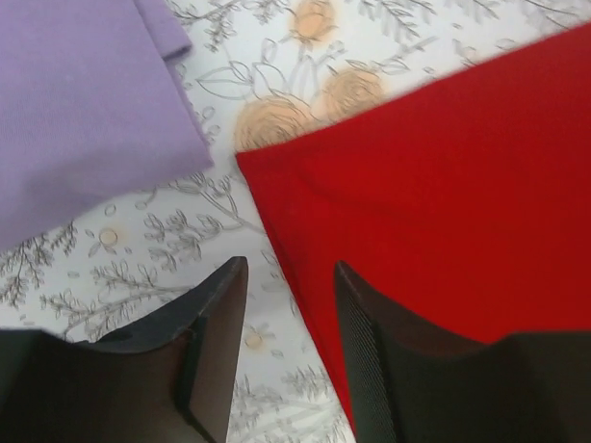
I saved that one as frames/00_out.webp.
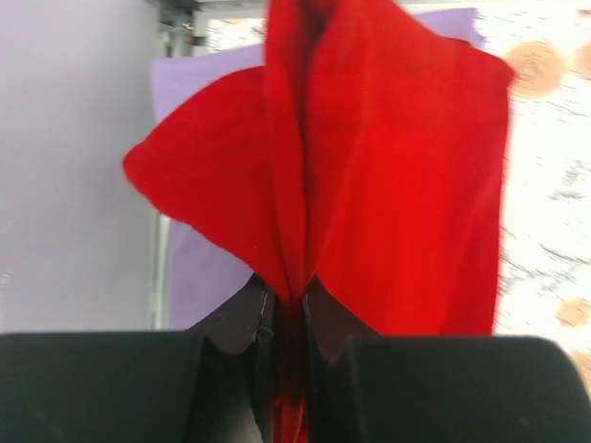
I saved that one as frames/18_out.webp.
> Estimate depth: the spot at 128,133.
That's 30.6 centimetres.
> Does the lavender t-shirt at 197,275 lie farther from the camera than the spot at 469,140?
Yes
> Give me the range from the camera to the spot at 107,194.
Close to 28.8 centimetres.
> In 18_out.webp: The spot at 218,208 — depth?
I'd say 12.3 centimetres.
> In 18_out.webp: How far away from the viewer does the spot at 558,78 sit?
Looks like 24.7 centimetres.
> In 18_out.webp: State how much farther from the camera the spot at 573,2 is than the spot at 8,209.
Something like 3.5 centimetres.
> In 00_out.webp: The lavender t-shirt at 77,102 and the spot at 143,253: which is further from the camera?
the spot at 143,253
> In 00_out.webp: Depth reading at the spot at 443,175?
Depth: 18.0 centimetres.
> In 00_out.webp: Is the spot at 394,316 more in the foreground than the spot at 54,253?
Yes
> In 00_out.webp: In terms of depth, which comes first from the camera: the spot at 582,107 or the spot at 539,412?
Pretty sure it's the spot at 539,412.
